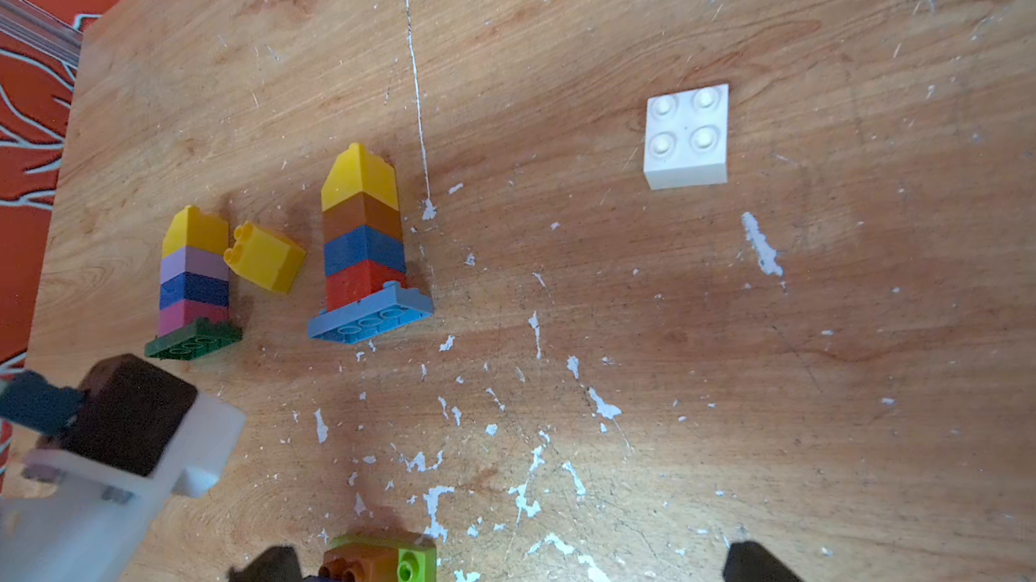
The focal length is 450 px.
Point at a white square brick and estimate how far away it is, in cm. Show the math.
Location: (687, 117)
Endpoints: (645, 136), (726, 136)
Span in pixels = 726 - 645 = 81 px
Physical span: about 3.2 cm
Distance from the camera = focal length * physical span / span in pixels = 450 * 3.2 / 81 = 17.8 cm
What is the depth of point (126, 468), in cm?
13.8
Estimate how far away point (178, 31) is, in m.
0.47
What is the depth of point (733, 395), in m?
0.18
